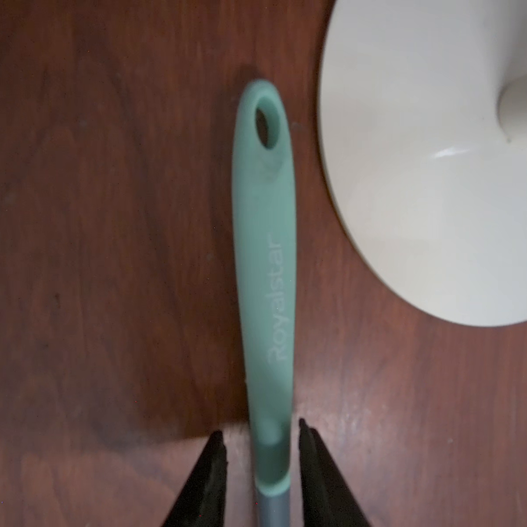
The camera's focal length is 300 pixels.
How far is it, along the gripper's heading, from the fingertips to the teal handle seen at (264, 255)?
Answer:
15mm along the approach axis.
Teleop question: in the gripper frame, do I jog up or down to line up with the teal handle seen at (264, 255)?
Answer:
The gripper should go up.
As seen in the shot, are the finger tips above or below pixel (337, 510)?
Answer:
The finger tips appear above pixel (337, 510) in the shot.
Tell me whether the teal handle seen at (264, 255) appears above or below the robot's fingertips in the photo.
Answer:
The teal handle seen at (264, 255) appears above the robot's fingertips in the photo.
